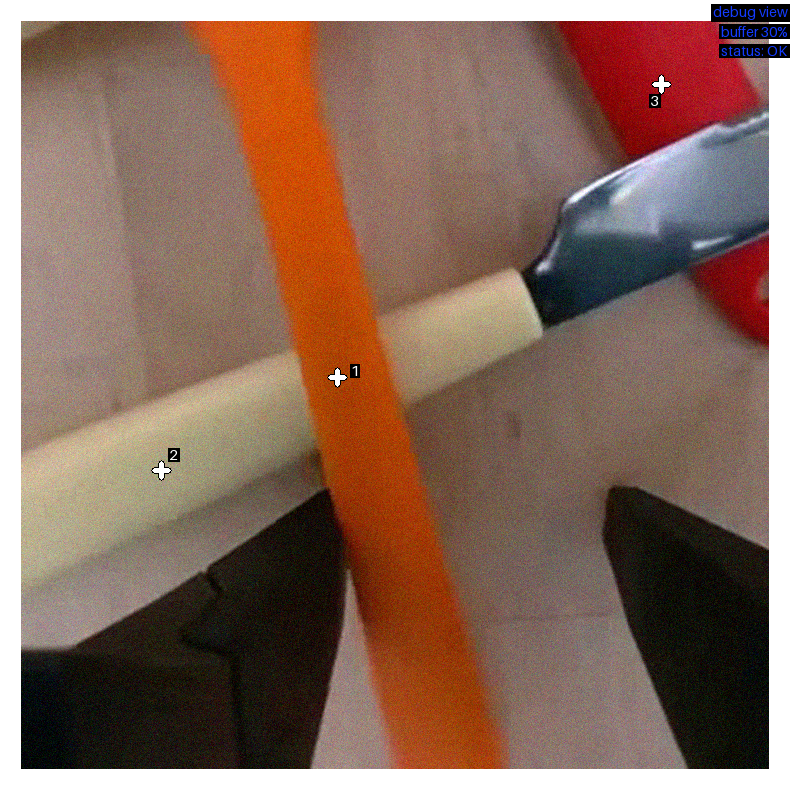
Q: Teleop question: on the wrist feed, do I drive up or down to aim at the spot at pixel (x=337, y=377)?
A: up
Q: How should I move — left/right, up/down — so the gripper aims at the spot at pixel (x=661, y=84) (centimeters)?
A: right: 2.1 centimeters, up: 6.3 centimeters
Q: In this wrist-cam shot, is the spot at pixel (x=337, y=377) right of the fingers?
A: no
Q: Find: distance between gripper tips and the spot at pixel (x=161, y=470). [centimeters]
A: 4.9 centimeters
